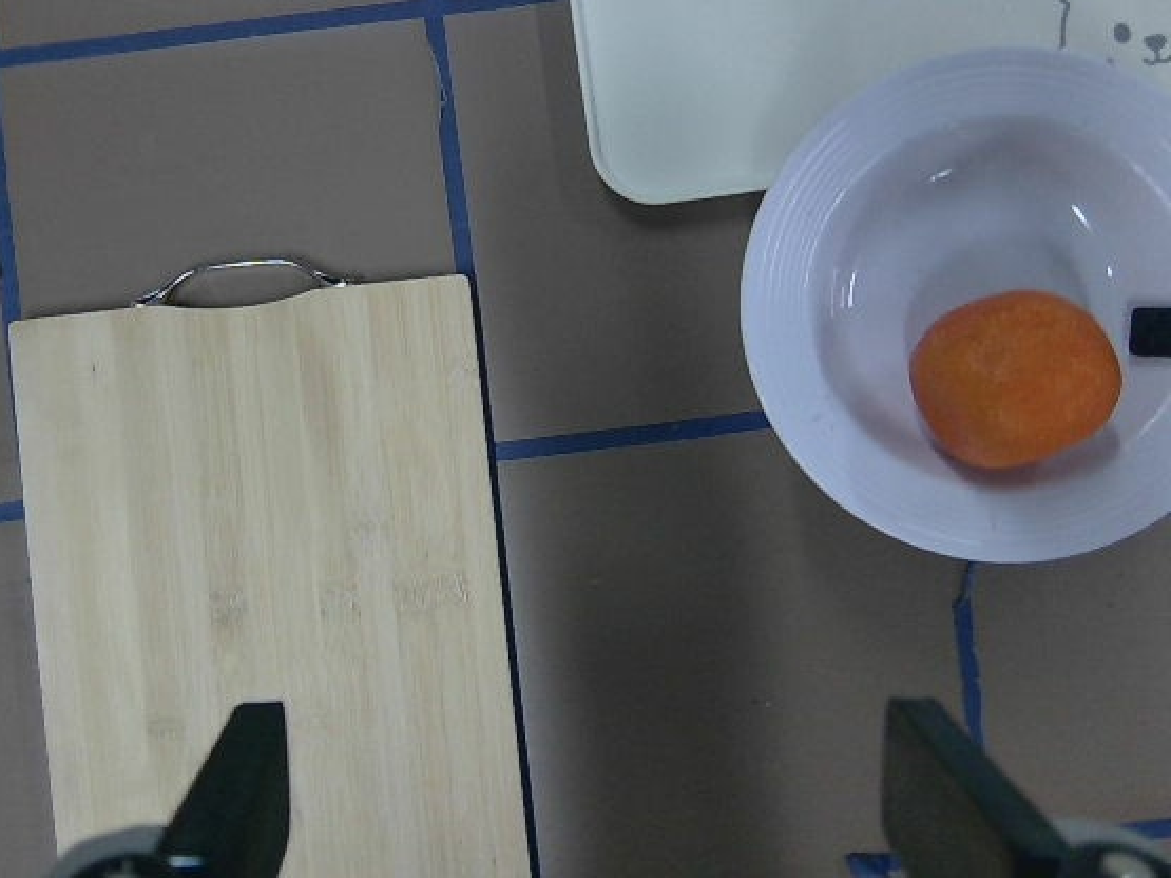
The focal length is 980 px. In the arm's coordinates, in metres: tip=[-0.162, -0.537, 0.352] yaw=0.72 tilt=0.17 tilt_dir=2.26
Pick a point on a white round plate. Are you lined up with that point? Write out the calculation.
White round plate: pixel (999, 169)
Going straight down, the gripper lands at: (529, 524)
Offset right in the image ~ 0.226 m
Offset up in the image ~ 0.167 m
Image right, in the arm's axes = (cos(yaw), sin(yaw)) = (cos(0.72), sin(0.72)) = (0.752, 0.659)
Image up, in the arm's axes = (-sin(yaw), cos(yaw)) = (-0.659, 0.752)
Move = offset right * image right + offset up * image up = 0.226 * (0.752, 0.659) + 0.167 * (-0.659, 0.752) = (0.060, 0.275) m
New position = tip + move = (-0.162, -0.537) + (0.060, 0.275) = (-0.102, -0.262) m
Distance to move = sqrt(0.060**2 + 0.275**2) = 0.281 m
Lined up (within 0.02 m)? 0.281 >= 0.02, so no
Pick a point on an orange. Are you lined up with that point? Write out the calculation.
Orange: pixel (1013, 372)
Going straight down, the gripper lands at: (529, 524)
Offset right in the image ~ 0.202 m
Offset up in the image ~ 0.069 m
Image right, in the arm's axes = (cos(yaw), sin(yaw)) = (cos(0.72), sin(0.72)) = (0.752, 0.659)
Image up, in the arm's axes = (-sin(yaw), cos(yaw)) = (-0.659, 0.752)
Move = offset right * image right + offset up * image up = 0.202 * (0.752, 0.659) + 0.069 * (-0.659, 0.752) = (0.106, 0.185) m
New position = tip + move = (-0.162, -0.537) + (0.106, 0.185) = (-0.056, -0.352) m
Distance to move = sqrt(0.106**2 + 0.185**2) = 0.213 m
Lined up (within 0.02 m)? 0.213 >= 0.02, so no
